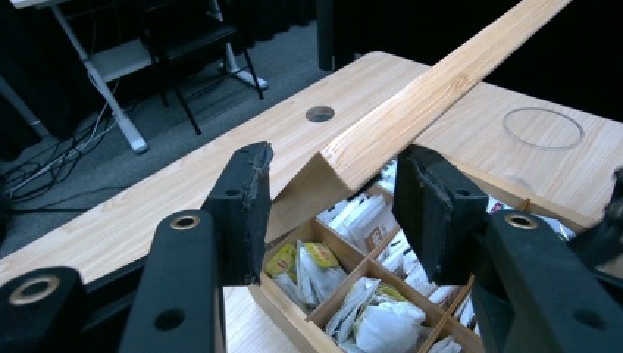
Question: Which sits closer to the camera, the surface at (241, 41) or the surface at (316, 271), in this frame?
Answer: the surface at (316, 271)

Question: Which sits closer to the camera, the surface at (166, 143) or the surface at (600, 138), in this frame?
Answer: the surface at (600, 138)

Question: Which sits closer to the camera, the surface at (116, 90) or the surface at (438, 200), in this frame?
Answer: the surface at (438, 200)

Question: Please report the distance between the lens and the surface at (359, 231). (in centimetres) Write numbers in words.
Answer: twenty-nine centimetres

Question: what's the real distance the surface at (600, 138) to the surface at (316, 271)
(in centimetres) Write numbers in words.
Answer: forty-four centimetres

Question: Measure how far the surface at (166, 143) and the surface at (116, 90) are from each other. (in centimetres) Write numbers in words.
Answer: fifty-five centimetres

